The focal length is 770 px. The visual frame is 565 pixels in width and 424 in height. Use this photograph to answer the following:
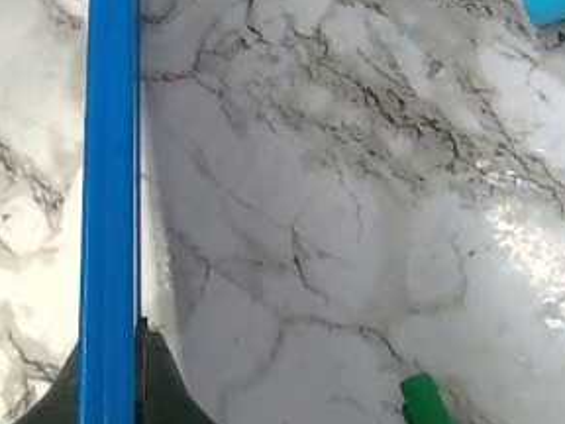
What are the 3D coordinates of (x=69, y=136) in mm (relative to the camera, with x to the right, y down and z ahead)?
(-102, -37, 363)

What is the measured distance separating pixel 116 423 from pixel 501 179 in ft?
0.72

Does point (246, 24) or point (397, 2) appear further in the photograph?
point (246, 24)

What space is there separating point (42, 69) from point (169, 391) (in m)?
0.31

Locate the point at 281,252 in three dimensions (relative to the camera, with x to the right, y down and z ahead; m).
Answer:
(-0.001, 0.016, 0.301)

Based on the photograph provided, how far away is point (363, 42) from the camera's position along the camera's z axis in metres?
0.31

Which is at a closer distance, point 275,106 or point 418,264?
point 418,264

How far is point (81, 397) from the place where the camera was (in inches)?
3.19

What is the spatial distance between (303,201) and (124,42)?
213 millimetres

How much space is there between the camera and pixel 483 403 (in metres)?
0.26

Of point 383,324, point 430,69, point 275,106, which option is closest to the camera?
point 383,324

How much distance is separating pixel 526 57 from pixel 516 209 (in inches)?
2.17

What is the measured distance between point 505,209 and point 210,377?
0.12 m

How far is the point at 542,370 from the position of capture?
0.25 m

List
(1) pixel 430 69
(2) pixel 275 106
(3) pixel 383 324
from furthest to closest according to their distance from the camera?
(2) pixel 275 106 > (1) pixel 430 69 > (3) pixel 383 324

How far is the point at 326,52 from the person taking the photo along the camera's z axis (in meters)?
0.32

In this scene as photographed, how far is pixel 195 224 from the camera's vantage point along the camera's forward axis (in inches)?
12.58

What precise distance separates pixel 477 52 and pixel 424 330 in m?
0.10

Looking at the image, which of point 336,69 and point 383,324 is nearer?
point 383,324

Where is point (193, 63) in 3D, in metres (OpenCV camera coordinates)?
(-0.040, -0.066, 0.345)

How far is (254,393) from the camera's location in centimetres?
28.8

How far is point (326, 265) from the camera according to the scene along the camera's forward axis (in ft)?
0.96

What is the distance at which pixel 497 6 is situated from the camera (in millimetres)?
297
